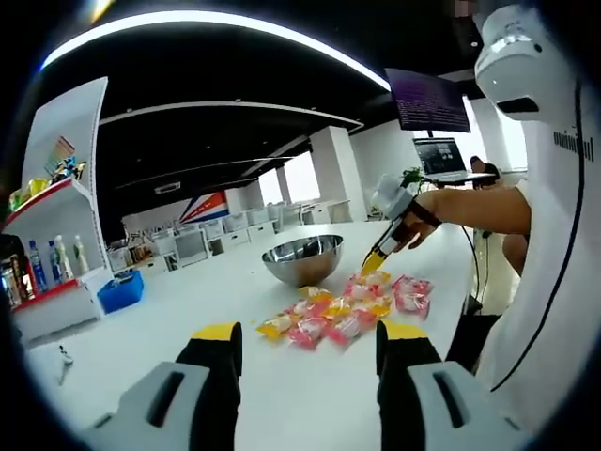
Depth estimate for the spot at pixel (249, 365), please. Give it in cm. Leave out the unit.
22.1
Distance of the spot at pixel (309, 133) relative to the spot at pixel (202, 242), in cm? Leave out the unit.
381.0
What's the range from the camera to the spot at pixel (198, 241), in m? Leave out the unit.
2.169
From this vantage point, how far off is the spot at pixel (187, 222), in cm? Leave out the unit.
549.3
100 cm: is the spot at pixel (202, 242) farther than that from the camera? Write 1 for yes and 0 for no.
1
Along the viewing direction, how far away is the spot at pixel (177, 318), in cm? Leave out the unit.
38.4
